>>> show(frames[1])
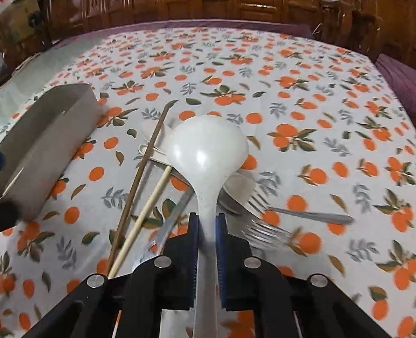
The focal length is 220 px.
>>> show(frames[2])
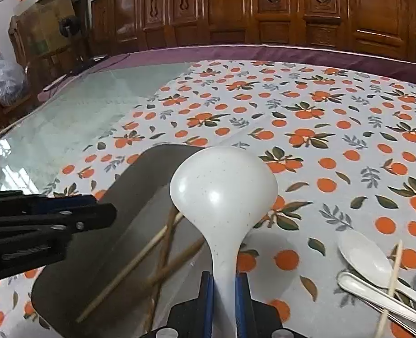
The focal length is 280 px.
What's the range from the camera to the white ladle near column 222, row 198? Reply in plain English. It's 4.9 in away.
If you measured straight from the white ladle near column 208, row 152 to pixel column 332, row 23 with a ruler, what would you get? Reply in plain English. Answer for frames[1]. Best guess: 32.8 in.
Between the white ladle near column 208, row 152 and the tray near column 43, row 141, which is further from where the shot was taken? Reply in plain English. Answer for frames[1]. The tray, by depth.
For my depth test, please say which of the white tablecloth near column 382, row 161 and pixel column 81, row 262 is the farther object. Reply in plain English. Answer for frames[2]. The more distant is the white tablecloth near column 382, row 161.
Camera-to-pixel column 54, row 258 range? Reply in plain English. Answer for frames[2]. Looks like 4.8 in.
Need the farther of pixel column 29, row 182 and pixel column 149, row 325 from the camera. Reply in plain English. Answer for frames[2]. Pixel column 29, row 182 is further away.
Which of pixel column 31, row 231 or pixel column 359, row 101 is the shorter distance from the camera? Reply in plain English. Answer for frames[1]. Pixel column 31, row 231.
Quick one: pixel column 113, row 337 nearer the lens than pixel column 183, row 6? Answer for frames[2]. Yep.
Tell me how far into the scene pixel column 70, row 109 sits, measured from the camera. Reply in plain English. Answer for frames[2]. Estimated at 26.7 in.
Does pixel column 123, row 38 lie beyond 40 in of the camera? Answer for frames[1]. Nope.
